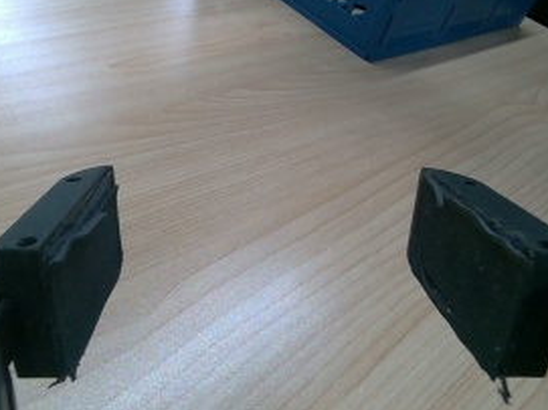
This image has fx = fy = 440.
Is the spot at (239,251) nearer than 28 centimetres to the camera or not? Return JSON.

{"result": true}

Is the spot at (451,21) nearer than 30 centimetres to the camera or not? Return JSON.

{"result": false}

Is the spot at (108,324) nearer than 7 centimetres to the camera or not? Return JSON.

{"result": false}

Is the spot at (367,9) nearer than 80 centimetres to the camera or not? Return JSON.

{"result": true}

